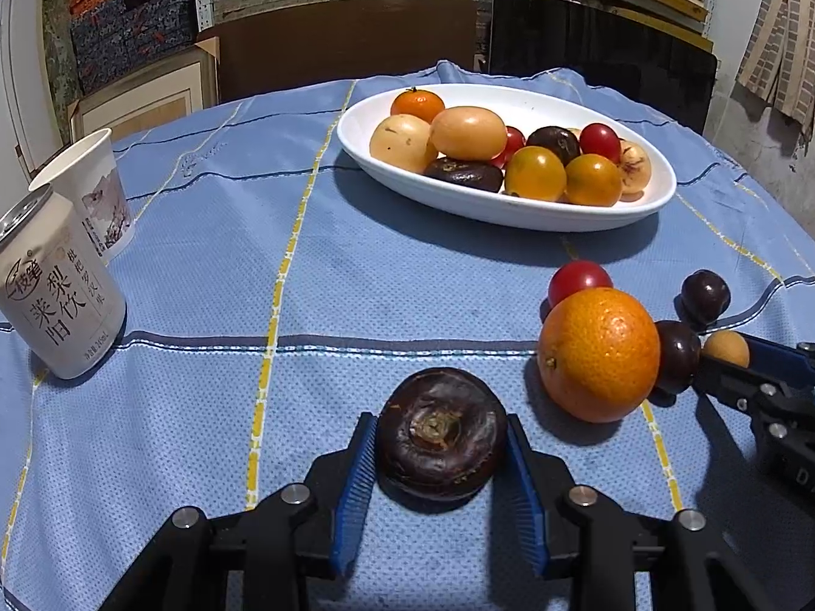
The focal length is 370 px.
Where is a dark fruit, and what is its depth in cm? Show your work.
Pixel: (442, 430)
Opposite edges: (407, 492), (476, 377)
Span in the image = sqrt((476 - 407)^2 + (492 - 377)^2) = 134 px
Real span ≈ 4.1 cm
Distance = focal length * real span / span in the image = 370 * 4.1 / 134 = 11.3 cm
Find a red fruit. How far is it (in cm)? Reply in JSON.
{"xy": [580, 274], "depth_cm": 14.9}
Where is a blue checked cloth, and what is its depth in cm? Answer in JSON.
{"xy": [192, 334], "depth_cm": 15.0}
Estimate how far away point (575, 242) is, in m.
0.208
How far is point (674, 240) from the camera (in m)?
0.222
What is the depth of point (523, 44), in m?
2.192
